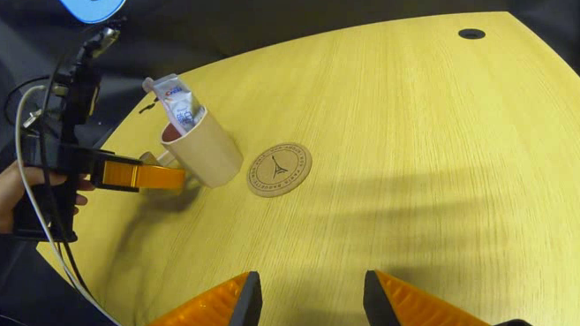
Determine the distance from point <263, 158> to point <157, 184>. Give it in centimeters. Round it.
14
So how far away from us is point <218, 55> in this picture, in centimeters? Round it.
73
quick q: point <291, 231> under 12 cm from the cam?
no
